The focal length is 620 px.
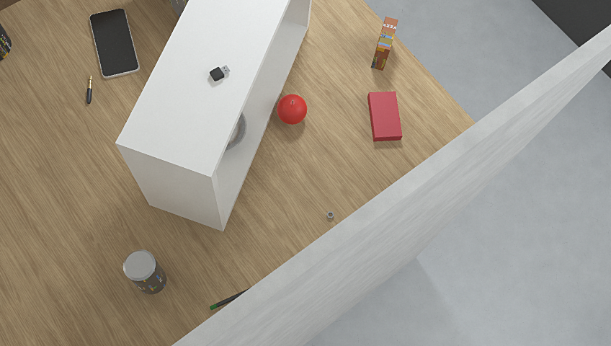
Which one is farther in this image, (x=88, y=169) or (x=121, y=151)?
(x=88, y=169)

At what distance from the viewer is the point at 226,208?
1190 mm

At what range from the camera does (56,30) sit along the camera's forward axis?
1323 mm

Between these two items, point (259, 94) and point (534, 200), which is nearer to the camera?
point (259, 94)

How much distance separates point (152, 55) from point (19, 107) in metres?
0.284

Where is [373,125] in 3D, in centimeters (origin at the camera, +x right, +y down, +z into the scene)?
(13.8, -9.6, 126.6)

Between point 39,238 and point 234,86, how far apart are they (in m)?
0.503

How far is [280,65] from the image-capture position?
1309mm

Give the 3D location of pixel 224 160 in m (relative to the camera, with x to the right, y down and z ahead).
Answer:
(-0.159, -0.025, 1.225)

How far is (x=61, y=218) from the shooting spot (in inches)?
46.41

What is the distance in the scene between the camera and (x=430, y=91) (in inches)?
52.27

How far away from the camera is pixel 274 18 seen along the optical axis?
3.344 feet

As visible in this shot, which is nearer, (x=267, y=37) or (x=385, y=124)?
(x=267, y=37)

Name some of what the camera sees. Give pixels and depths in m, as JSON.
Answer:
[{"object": "plug", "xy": [219, 73], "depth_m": 0.967}, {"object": "box", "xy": [384, 43], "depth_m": 1.265}, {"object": "phone", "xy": [114, 43], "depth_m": 1.312}, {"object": "can", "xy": [145, 272], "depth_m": 1.019}]

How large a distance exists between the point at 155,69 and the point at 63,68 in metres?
0.422

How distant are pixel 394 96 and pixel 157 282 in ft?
1.970

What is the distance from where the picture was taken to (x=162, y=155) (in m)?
0.921

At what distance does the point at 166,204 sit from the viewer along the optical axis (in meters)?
1.148
